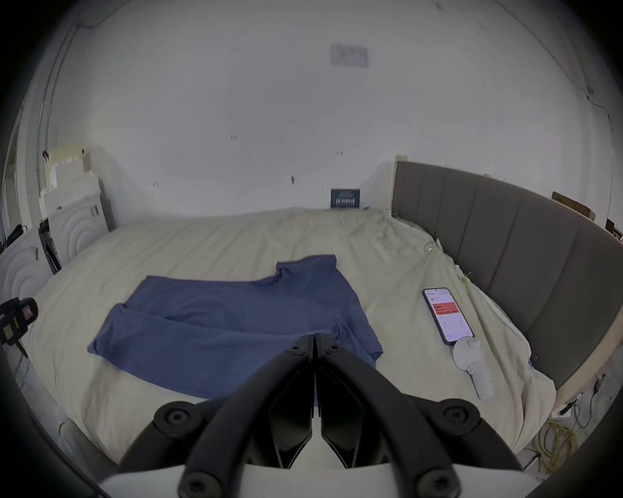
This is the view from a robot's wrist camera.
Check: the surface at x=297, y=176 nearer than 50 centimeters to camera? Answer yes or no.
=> no
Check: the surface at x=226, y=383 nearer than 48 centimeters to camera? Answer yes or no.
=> yes
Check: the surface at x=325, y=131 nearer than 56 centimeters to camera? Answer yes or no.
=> no
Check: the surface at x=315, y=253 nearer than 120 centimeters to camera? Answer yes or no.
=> yes
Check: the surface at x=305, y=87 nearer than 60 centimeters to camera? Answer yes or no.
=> no
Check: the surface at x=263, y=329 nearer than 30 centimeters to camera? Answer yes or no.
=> no
